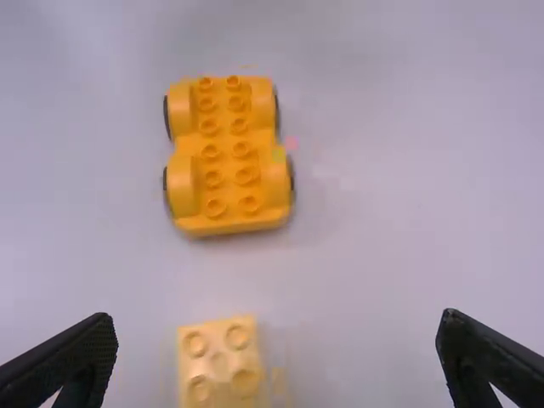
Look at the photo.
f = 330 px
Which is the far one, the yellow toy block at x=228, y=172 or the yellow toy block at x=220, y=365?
The yellow toy block at x=228, y=172.
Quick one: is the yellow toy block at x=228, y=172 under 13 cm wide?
Yep.
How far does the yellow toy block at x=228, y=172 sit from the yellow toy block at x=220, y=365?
8.6 cm.
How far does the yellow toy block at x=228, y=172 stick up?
3.3 cm.
